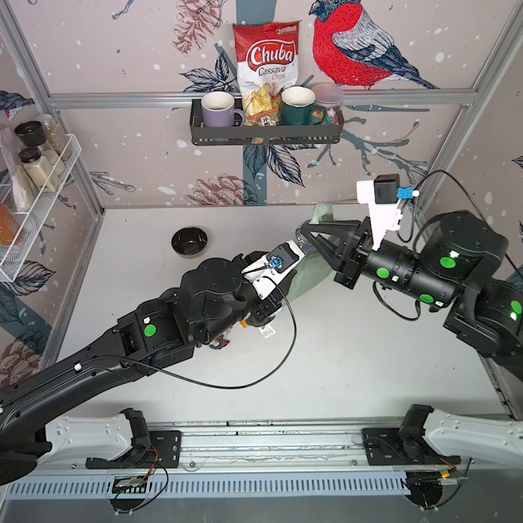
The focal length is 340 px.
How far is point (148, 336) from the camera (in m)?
0.417
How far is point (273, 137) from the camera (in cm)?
88.7
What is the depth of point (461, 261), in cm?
36.2
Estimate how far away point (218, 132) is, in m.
0.881
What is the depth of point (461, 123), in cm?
100.4
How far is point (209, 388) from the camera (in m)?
0.407
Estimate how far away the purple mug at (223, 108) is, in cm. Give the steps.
True size ≈ 9.0 cm
Opposite edges: (223, 91), (223, 126)
Size in the image = 126 - 91 = 35 px
Distance = focal length · true size / size in the image = 340 · 9.0 / 35 = 87.4 cm
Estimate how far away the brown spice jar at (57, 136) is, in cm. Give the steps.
True size ≈ 12.0 cm
Opposite edges: (46, 114), (68, 158)
Size in the image = √((68 - 46)² + (158 - 114)²) = 49 px
Distance = focal length · true size / size in the image = 340 · 12.0 / 49 = 83.3 cm
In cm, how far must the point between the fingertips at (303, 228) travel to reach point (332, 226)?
4.5
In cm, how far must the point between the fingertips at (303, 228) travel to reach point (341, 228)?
5.9
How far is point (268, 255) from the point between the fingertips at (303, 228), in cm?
8.0
